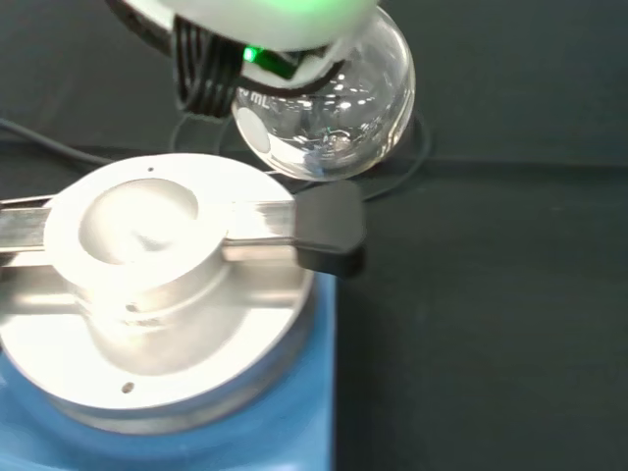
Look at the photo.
**Question:** Which of these is closer to the viewer: the point at (11, 112) or the point at (125, 212)?
**Answer:** the point at (125, 212)

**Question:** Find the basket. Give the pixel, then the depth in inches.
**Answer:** basket not visible

**Question:** From this vantage point, how far off is the point at (340, 443)?
**Answer:** 12.0 in

**Question:** I'd like the distance from the camera to the black clamp knob.
**Answer:** 9.7 in

